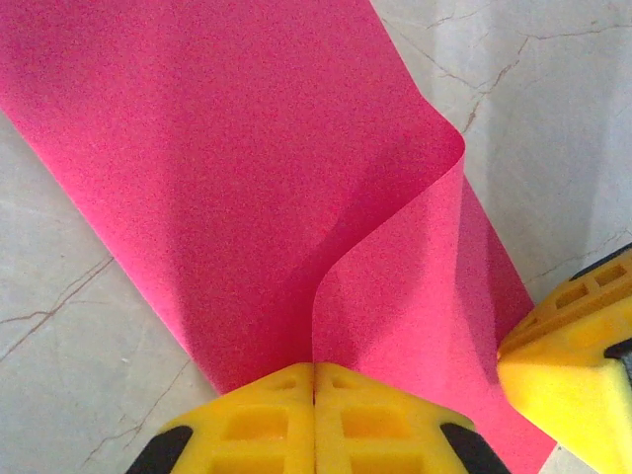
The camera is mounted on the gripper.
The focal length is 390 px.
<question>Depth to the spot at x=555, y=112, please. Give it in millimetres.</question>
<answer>143 millimetres</answer>
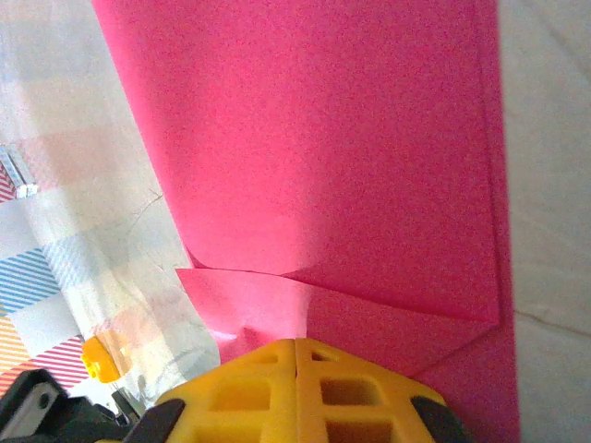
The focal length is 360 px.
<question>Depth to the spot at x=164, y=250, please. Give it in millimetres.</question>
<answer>142 millimetres</answer>
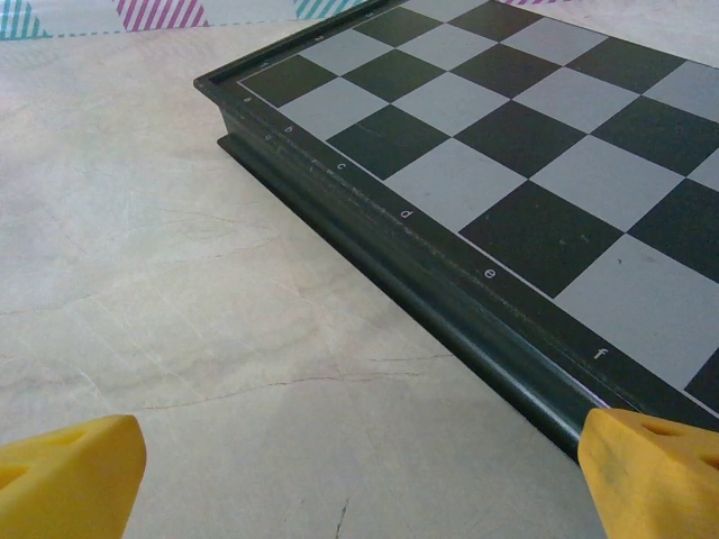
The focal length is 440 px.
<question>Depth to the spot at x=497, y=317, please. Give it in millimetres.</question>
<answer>141 millimetres</answer>
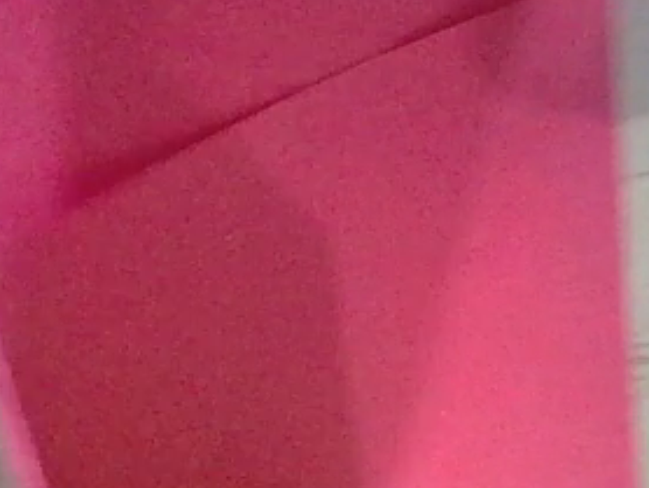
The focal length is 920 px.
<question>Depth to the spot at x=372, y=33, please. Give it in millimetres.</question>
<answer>89 millimetres</answer>
